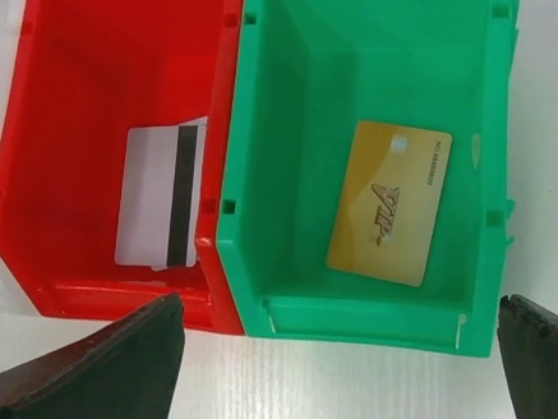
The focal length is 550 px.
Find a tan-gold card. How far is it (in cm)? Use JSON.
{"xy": [397, 164], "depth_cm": 30.2}
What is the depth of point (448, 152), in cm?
29.8
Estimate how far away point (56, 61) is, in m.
0.289
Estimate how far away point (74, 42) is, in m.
0.299
